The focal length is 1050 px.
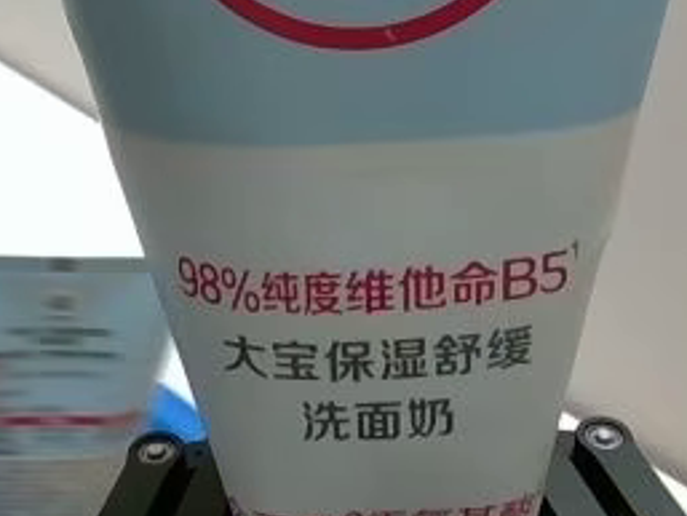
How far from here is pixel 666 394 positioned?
1.676ft

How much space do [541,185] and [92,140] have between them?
0.640m

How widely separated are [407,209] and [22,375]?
8.20 inches

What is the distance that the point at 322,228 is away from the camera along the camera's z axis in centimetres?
9.8

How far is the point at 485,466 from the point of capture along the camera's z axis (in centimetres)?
11.9

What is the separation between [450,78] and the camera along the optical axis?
8.9 cm

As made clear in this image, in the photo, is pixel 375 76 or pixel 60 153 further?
pixel 60 153

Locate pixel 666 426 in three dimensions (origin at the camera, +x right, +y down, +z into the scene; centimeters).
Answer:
(15.9, 8.3, 51.8)

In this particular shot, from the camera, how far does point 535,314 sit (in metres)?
0.108

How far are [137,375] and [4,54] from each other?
541 mm

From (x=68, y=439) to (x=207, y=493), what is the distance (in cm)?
16.0

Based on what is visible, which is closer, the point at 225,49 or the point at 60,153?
the point at 225,49

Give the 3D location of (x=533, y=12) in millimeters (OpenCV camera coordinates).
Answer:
(16, -20, 86)

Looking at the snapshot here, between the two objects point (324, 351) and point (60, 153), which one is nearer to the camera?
point (324, 351)

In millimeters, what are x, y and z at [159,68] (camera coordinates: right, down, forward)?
(-16, -16, 90)

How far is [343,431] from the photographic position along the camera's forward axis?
11.3cm

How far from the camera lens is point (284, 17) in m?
0.085

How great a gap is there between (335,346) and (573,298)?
0.084ft

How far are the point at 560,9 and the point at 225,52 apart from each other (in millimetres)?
28

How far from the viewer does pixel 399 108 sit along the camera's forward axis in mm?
90

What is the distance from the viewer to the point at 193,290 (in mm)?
106
